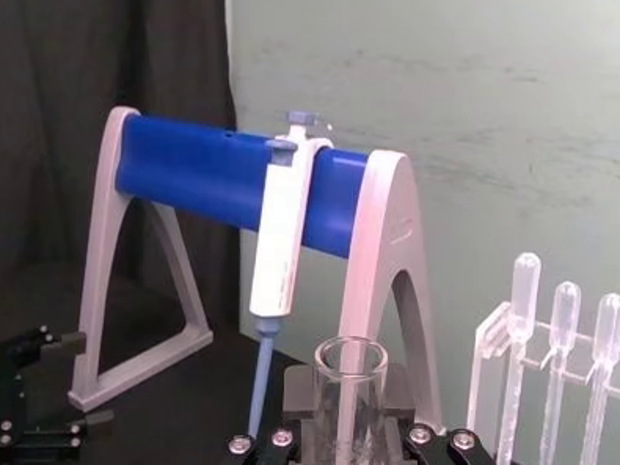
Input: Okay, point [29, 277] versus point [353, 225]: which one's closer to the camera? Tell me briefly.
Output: Point [353, 225] is in front.
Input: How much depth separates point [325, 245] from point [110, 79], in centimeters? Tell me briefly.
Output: Close to 46.2 centimeters.
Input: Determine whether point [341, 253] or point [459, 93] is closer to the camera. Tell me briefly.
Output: Should be point [341, 253].
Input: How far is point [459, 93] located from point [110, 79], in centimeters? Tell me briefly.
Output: Best guess: 49.4 centimeters.
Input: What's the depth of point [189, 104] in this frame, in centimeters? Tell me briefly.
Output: Maybe 96.8 centimeters.
